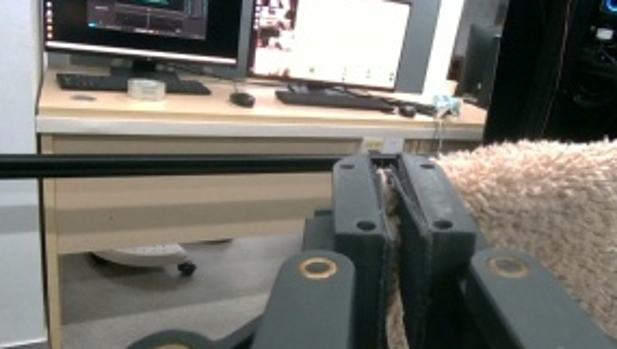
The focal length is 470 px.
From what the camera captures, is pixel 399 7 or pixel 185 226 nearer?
pixel 185 226

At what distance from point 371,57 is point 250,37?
491 millimetres

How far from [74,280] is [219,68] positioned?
92.9cm

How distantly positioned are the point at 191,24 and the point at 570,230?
5.369 ft

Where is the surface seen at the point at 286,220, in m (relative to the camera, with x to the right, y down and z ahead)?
(-0.071, 0.153, 1.603)

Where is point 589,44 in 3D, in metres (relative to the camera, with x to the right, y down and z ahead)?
(0.852, -0.394, 1.365)

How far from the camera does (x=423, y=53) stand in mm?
5097

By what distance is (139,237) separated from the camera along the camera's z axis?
4.613 ft

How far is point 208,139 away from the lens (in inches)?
53.17

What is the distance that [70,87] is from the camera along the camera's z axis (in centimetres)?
132.7

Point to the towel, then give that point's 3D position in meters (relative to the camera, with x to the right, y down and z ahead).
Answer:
[550, 222], at (0.077, 0.015, 0.144)

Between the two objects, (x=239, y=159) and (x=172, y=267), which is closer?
(x=239, y=159)

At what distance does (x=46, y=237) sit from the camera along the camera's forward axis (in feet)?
4.186

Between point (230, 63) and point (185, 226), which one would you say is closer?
point (185, 226)

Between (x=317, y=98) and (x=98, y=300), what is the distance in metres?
1.032

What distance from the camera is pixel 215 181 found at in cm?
144.6

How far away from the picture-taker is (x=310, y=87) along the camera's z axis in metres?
1.851

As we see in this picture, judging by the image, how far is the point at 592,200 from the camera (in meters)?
0.142
